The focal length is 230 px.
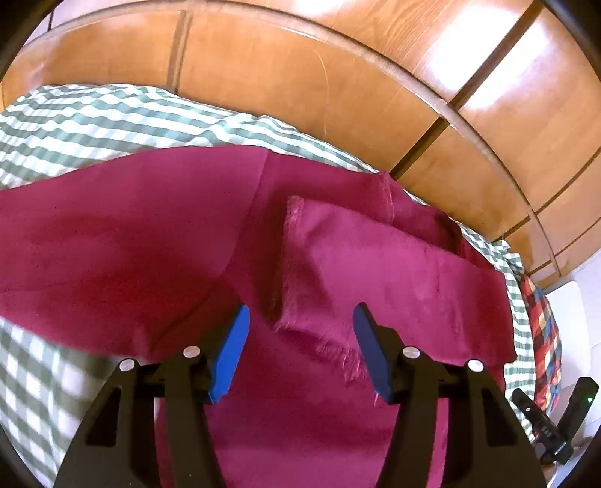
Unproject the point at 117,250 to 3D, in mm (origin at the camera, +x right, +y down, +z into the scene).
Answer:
(-111, 0, 108)

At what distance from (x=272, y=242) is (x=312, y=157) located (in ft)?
0.49

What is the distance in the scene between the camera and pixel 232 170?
0.540 feet

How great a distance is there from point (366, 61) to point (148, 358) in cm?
37.7

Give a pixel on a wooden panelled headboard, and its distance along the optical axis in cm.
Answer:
(338, 75), 24.8 cm

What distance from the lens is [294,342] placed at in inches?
5.09

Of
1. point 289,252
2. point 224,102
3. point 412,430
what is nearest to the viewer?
point 412,430

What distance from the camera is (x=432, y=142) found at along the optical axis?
307 millimetres

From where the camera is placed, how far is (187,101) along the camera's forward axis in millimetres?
234

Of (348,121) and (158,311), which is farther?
(348,121)

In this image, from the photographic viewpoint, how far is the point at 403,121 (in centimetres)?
28.9

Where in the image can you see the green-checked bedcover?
[113,116]

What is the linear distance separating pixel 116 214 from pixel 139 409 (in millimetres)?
124

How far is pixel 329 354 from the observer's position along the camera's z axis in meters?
0.13

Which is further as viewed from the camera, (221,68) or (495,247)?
(495,247)

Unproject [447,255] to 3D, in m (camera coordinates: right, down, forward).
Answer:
(0.164, 0.006, 0.221)

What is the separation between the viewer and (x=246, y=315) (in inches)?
4.50

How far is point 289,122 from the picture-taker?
31.6 cm

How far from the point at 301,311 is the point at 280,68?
12.17 inches
